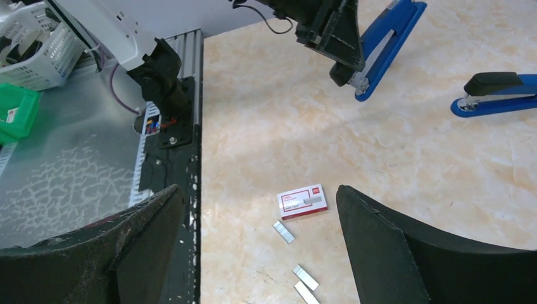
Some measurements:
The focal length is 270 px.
TCP to the small box at (303,201) along tool axis (mm): 128
required lateral move for the small box at (303,201): right
